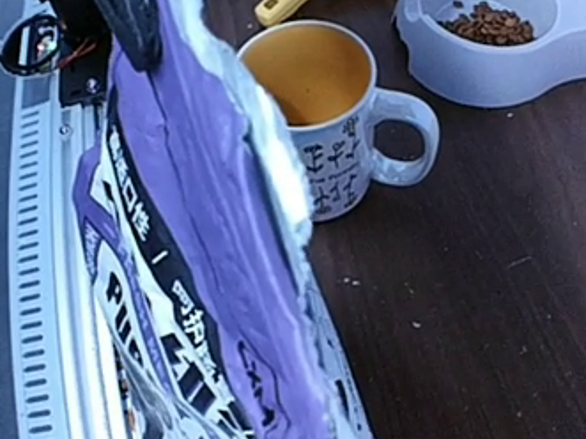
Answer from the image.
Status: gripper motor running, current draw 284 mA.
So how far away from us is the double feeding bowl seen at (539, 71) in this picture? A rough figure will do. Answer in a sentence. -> The distance from the camera to the double feeding bowl seen at (539, 71) is 45 centimeters.
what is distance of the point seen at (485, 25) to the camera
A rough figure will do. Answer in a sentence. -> Along the camera's viewing axis, the point seen at (485, 25) is 49 centimeters out.
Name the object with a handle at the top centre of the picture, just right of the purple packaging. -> A white mug
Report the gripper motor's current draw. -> 284 mA
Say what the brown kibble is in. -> The brown kibble is in a pale plastic bowl.
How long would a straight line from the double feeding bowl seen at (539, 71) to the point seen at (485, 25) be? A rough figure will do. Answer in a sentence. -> The distance of the double feeding bowl seen at (539, 71) from the point seen at (485, 25) is about 7 centimeters.
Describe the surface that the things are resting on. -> A dark brown wooden-looking surface
